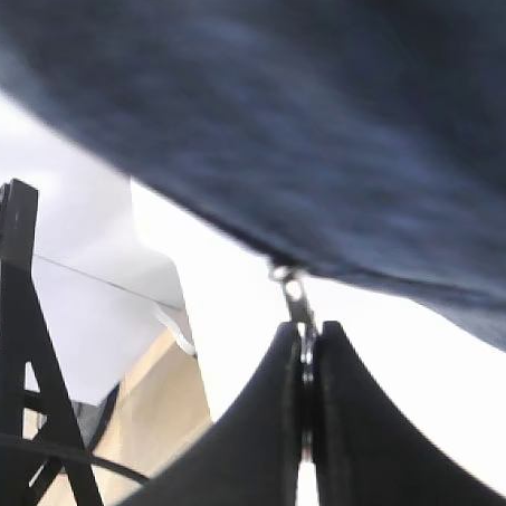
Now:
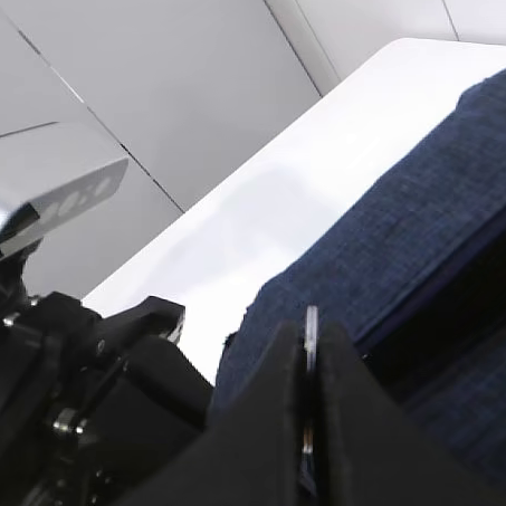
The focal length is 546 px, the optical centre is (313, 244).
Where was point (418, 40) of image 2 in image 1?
out of view
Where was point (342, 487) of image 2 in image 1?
on the gripper
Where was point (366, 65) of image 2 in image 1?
out of view
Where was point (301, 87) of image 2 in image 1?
out of view
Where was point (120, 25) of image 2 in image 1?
out of view
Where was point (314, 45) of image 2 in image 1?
out of view
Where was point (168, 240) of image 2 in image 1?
out of view
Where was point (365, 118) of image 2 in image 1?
out of view
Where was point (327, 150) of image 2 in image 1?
out of view
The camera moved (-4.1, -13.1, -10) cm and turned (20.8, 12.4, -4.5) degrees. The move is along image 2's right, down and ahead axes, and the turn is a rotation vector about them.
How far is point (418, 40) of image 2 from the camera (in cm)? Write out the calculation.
In image 1: out of view, so can't triangulate
Depth by eye ≈ 76.8 cm
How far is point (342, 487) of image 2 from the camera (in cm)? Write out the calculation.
In image 1: it moves with the camera, so can't triangulate
Depth by eye ≈ 6.4 cm
